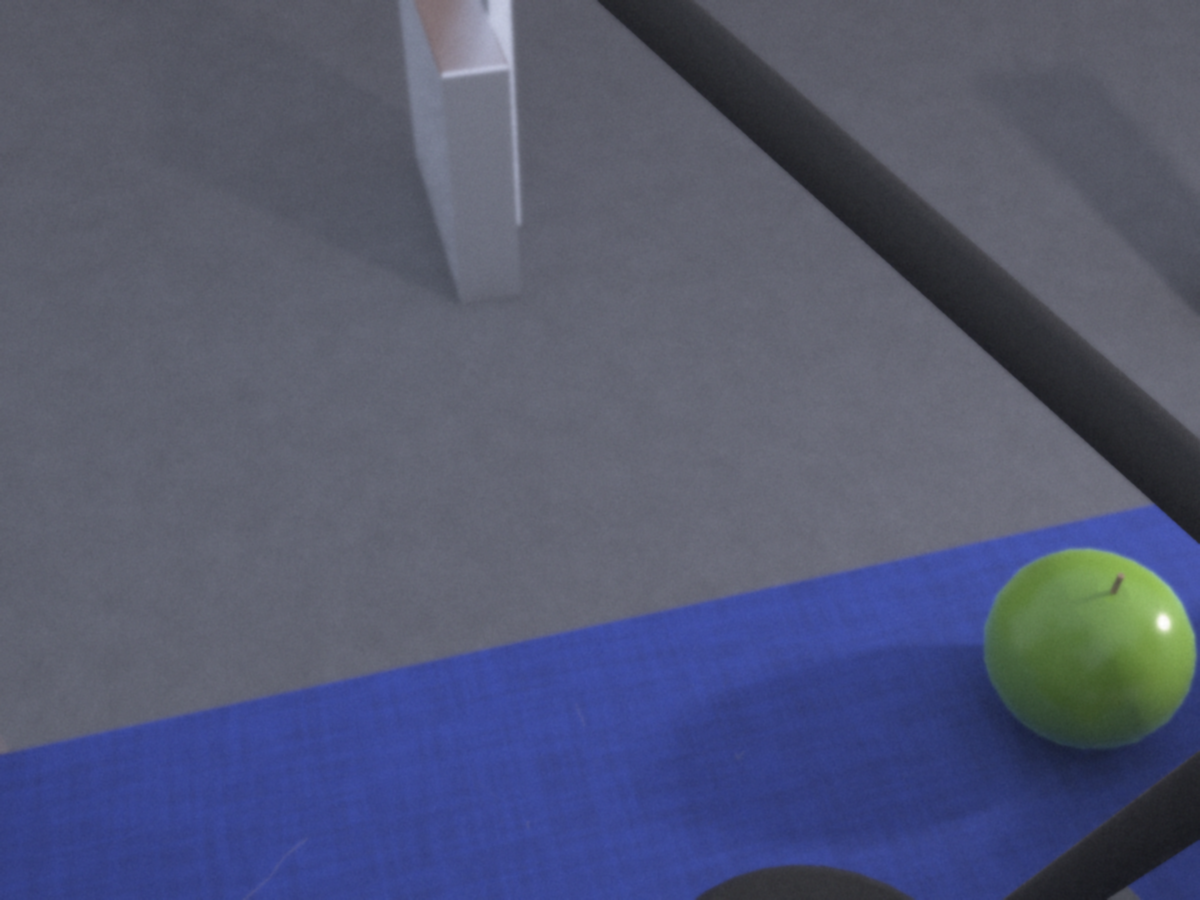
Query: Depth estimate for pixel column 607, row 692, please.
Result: 546 millimetres.
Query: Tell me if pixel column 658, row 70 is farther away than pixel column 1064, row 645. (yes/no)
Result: Yes.
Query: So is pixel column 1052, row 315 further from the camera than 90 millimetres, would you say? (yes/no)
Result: Yes.
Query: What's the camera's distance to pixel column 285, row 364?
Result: 2033 millimetres.
